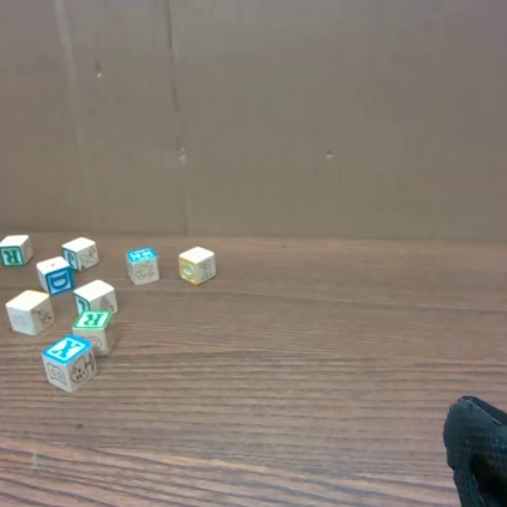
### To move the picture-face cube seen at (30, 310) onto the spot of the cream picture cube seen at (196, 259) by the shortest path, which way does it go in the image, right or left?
right

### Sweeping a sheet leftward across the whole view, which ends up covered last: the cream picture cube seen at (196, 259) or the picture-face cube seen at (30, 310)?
the picture-face cube

